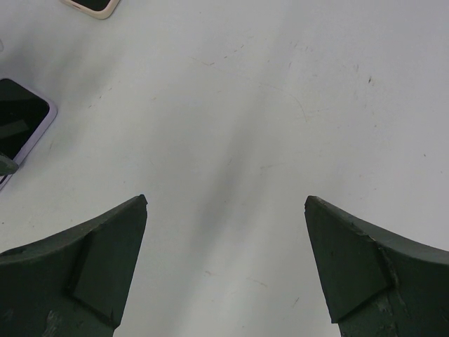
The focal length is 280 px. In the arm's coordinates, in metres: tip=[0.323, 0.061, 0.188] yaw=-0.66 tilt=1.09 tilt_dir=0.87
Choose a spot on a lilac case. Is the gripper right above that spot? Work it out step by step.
Lilac case: pixel (27, 147)
Going straight down, the gripper lands at: (217, 214)
Offset right in the picture ≈ -0.219 m
Offset up in the picture ≈ 0.075 m
Picture right, in the arm's axes = (cos(yaw), sin(yaw)) = (cos(-0.66), sin(-0.66)) = (0.790, -0.613)
Picture up, in the arm's axes = (-sin(yaw), cos(yaw)) = (0.613, 0.790)
Move = offset right × picture right + offset up × picture up = -0.219 × (0.790, -0.613) + 0.075 × (0.613, 0.790) = (-0.127, 0.193) m
Target = tip + move = (0.323, 0.061) + (-0.127, 0.193) = (0.196, 0.254) m
Length of the move = √((-0.127)² + 0.193²) = 0.231 m
Lined up (within 0.02 m)? 0.231 ≥ 0.02, so no
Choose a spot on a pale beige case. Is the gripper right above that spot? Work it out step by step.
Pale beige case: pixel (103, 14)
Going straight down, the gripper lands at: (217, 214)
Offset right in the picture ≈ -0.141 m
Offset up in the picture ≈ 0.241 m
Picture right, in the arm's axes = (cos(yaw), sin(yaw)) = (cos(-0.66), sin(-0.66)) = (0.790, -0.613)
Picture up, in the arm's axes = (-sin(yaw), cos(yaw)) = (0.613, 0.790)
Move = offset right × picture right + offset up × picture up = -0.141 × (0.790, -0.613) + 0.241 × (0.613, 0.790) = (0.036, 0.277) m
Target = tip + move = (0.323, 0.061) + (0.036, 0.277) = (0.359, 0.338) m
Length of the move = √(0.036² + 0.277²) = 0.279 m
Lined up (within 0.02 m)? 0.279 ≥ 0.02, so no
